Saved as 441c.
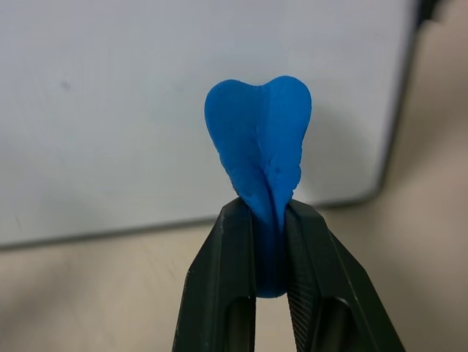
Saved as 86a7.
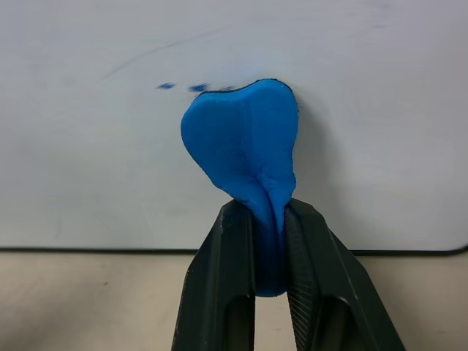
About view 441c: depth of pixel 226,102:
97 millimeters
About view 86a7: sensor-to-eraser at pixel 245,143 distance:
87 millimeters
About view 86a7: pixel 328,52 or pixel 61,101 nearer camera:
pixel 328,52
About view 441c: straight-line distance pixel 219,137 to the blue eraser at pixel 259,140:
13 millimeters
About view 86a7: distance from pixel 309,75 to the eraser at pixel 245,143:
34 millimeters
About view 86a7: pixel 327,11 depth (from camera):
85 millimeters
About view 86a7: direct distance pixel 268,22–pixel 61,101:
83 millimeters
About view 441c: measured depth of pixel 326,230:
76 millimeters
